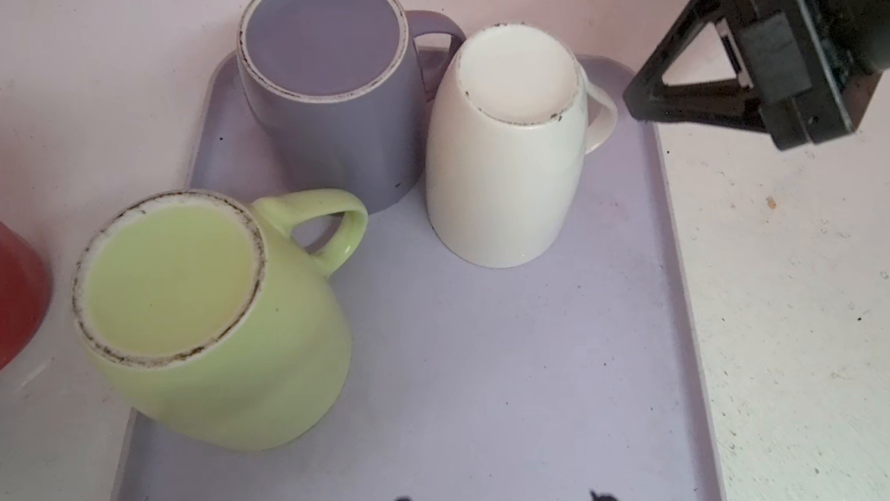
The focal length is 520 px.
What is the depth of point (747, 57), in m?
0.18
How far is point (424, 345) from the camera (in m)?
0.27
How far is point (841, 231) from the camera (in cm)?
32.7
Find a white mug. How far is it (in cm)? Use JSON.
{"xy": [512, 133], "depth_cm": 21.6}
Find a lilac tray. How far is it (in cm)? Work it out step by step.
Location: (523, 395)
Edge pixels: (119, 483), (703, 397)
Apparent size = √((703 − 119)² + (483 − 397)²) = 590 px
Real size ≈ 27.6 cm
Depth = focal length × real size ÷ apparent size = 520 × 27.6 ÷ 590 = 24.3 cm
